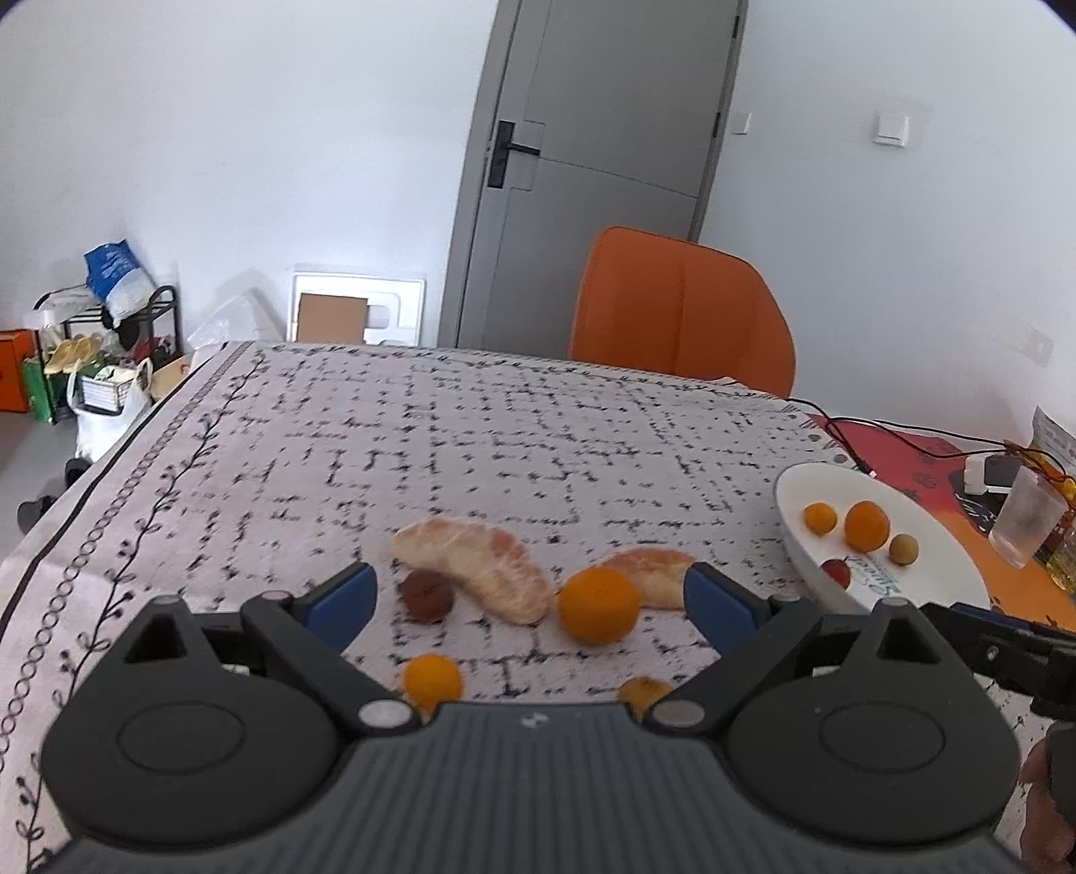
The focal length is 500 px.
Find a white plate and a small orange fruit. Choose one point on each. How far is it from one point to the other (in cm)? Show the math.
White plate: pixel (947, 577), depth ≈ 28.7 cm
Small orange fruit: pixel (599, 602), depth ≈ 22.0 cm
Difference across the image ≈ 30.1 cm
Depth difference = 28.7 − 22.0 = 6.7 cm
Straight-line distance = √(difference across the image² + depth difference²) = √(30.1² + 6.7²) = 30.8 cm
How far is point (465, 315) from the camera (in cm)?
168.6
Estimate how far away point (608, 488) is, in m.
0.348
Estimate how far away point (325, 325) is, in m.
1.550
